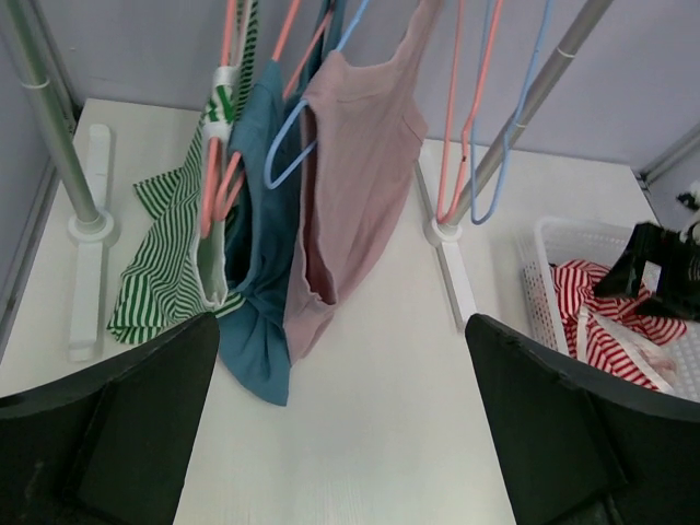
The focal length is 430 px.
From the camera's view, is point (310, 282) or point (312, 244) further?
point (310, 282)

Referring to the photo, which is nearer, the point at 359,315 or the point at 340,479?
the point at 340,479

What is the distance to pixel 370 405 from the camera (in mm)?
559

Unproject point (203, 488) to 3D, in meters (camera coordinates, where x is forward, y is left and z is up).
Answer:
(0.471, 0.165, -0.247)

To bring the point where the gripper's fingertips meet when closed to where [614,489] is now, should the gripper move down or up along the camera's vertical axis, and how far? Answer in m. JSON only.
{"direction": "down", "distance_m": 0.017}

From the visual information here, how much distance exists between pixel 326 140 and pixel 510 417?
0.23 meters

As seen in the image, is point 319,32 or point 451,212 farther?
point 451,212

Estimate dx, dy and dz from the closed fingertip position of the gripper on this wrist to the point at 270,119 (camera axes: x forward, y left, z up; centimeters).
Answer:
(13.3, 5.2, 11.7)

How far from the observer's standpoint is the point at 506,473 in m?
0.12

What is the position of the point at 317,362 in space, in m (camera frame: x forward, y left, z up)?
(0.571, 0.045, -0.129)

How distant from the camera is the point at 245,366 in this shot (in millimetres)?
523

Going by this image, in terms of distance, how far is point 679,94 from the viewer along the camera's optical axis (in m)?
0.79

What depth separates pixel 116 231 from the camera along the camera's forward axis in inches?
22.86

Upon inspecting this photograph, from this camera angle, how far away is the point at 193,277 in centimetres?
36.2

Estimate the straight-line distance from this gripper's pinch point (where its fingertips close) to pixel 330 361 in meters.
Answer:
0.44

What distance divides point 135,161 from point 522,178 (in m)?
0.70

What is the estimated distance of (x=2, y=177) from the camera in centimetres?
53.5

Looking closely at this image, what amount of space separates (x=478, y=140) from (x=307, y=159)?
64.0 centimetres

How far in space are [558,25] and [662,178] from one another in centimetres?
52.1

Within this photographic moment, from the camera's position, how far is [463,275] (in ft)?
2.20

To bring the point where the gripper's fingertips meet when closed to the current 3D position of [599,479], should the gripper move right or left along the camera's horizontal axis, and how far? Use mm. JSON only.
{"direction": "right", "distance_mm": 44}

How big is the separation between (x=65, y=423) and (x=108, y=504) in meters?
0.02

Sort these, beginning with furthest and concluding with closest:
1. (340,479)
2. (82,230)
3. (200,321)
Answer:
1. (82,230)
2. (340,479)
3. (200,321)

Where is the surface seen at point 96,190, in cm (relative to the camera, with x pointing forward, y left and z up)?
(59.4, 35.9, 10.6)

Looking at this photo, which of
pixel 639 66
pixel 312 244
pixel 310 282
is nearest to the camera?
pixel 312 244

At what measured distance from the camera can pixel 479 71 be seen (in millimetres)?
701

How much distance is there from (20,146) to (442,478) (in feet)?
2.34
